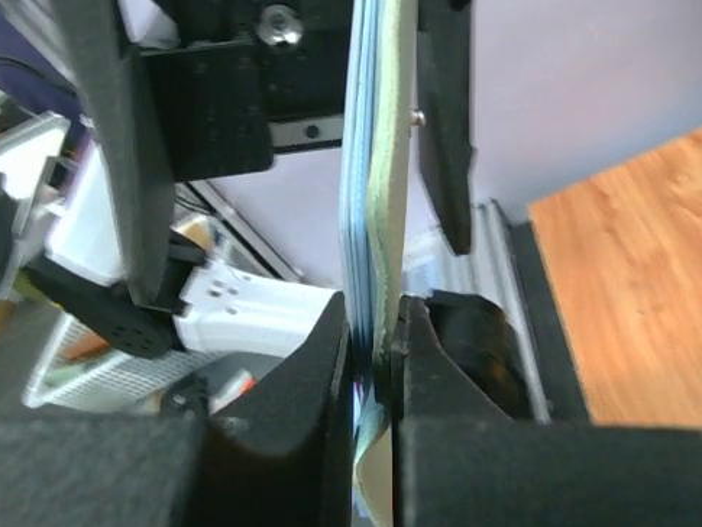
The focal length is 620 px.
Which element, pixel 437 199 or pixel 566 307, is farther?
pixel 566 307

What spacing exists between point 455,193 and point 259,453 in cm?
14.5

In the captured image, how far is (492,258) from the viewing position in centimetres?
72.3

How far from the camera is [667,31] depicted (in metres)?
0.62

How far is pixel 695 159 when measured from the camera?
25.07 inches

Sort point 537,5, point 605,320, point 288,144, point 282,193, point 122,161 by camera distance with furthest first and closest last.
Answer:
point 282,193 → point 537,5 → point 605,320 → point 288,144 → point 122,161

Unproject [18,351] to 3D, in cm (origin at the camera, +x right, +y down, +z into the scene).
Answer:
(-179.5, 46.8, 356.9)

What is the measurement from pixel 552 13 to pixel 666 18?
12.2 centimetres

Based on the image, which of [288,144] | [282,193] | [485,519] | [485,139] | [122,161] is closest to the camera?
[485,519]

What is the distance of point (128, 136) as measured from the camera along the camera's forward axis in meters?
0.18

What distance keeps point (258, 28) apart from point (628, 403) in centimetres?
44.5

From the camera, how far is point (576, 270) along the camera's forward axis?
2.089 ft

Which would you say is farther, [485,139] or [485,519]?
[485,139]

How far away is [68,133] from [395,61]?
1.722 feet

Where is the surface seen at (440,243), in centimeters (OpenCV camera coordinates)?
(11.6, -2.6, 79.0)

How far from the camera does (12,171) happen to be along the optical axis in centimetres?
59.1

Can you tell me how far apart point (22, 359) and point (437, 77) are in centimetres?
374.5

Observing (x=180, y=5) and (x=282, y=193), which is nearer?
(x=180, y=5)

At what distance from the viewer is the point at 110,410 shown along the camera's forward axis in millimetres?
942

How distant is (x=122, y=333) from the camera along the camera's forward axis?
0.51m

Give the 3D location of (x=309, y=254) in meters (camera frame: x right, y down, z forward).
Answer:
(-0.055, -0.014, 0.859)

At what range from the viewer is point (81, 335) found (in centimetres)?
100.9

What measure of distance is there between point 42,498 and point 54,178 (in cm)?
58.9
